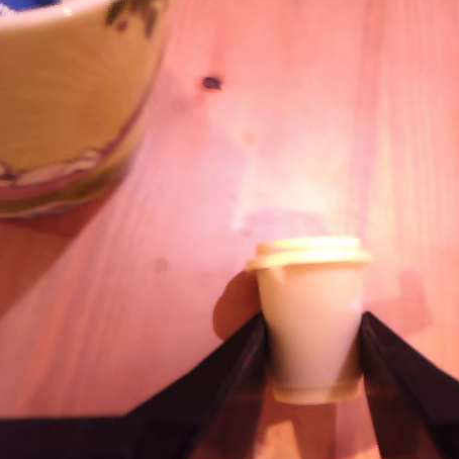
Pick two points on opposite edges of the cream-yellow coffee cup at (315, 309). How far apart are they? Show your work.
Physical size ≈ 3.8 cm
Endpoints: (306, 248), (329, 401)
Size in pixels = √((329 − 306)² + (401 − 248)²) = 155 px
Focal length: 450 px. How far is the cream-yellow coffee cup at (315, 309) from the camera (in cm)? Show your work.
Depth = focal length × physical size / size in pixels = 450 × 3.8 / 155 = 11.0 cm
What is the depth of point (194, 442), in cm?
7.0
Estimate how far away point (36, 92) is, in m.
0.079
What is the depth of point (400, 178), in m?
0.182
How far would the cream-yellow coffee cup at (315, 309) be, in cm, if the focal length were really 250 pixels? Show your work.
Depth = focal length × physical size / size in pixels = 250 × 3.8 / 155 = 6.1 cm
